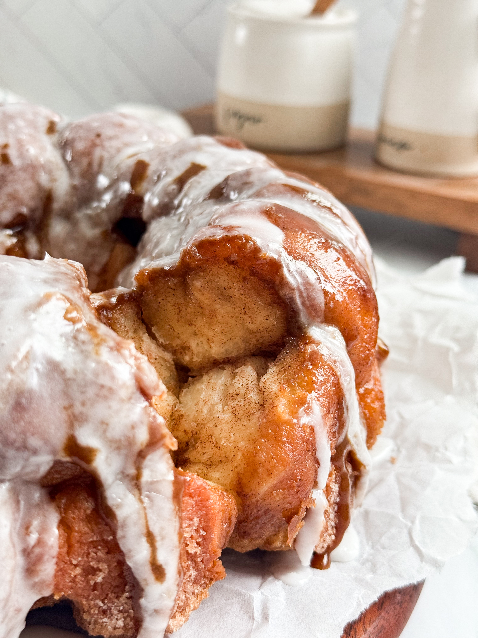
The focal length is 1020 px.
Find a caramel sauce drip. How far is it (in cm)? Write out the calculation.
Location: (343, 501)
Edge pixels: (327, 568), (346, 436)
Size in the image = sqrt((346 - 327)**2 + (568 - 436)**2) = 133 px
Actual size ~ 3.5 cm
Depth = focal length * actual size / size in the image = 1020 * 3.5 / 133 = 26.8 cm
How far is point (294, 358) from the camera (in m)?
0.259
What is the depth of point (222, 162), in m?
0.307
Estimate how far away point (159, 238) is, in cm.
29.1
